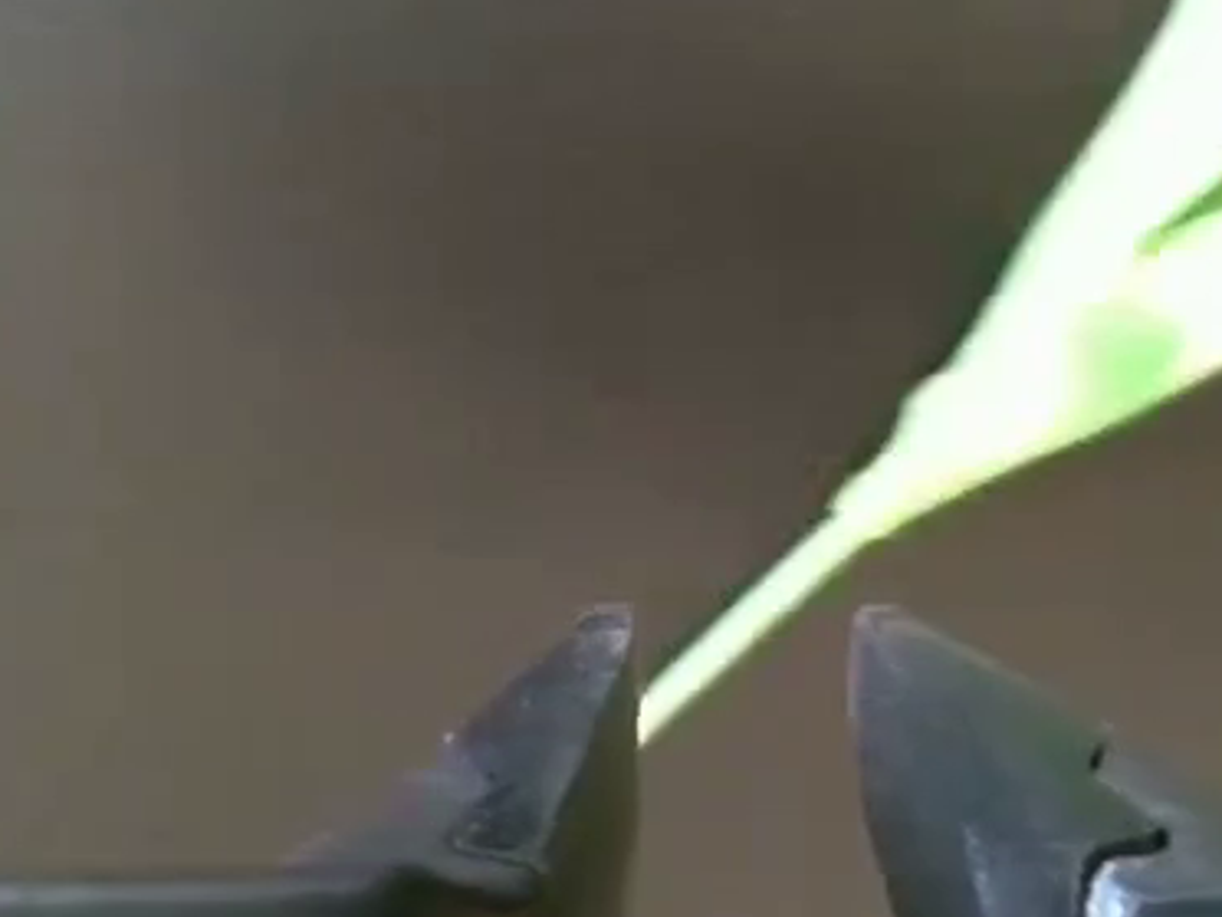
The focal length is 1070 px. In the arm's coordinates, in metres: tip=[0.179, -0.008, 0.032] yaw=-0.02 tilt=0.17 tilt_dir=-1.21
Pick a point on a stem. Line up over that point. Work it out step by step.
Stem: at (832, 543)
Spot straight below the gripper: (725, 451)
Gap right in the image: about 0.015 m
Gap up in the image: about -0.017 m
Image right, in the arm's axes = (cos(yaw), sin(yaw)) = (cos(-0.02), sin(-0.02)) = (1.000, -0.020)
Image up, in the arm's axes = (-sin(yaw), cos(yaw)) = (0.020, 1.000)
Move = gap right * image right + gap up * image up = 0.015 * (1.000, -0.020) + (-0.017) * (0.020, 1.000) = (0.015, -0.017) m
Target = tip + move = (0.179, -0.008) + (0.015, -0.017) = (0.194, -0.025) m
Length of the move = sqrt(0.015^2 + (-0.017)^2) = 0.023 m
Already lined up (within 0.02 m)? 0.023 >= 0.02, so no
